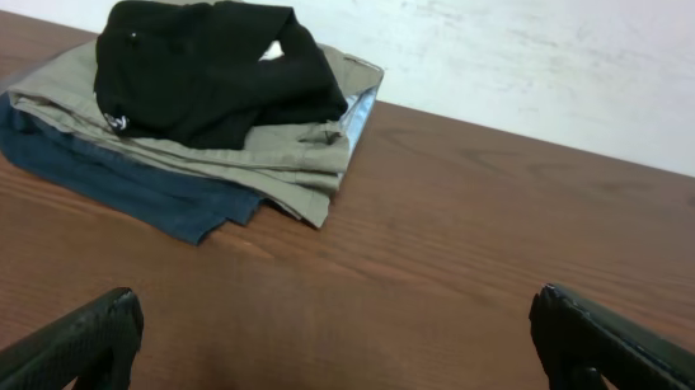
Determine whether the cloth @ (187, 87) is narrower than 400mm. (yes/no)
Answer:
Yes.
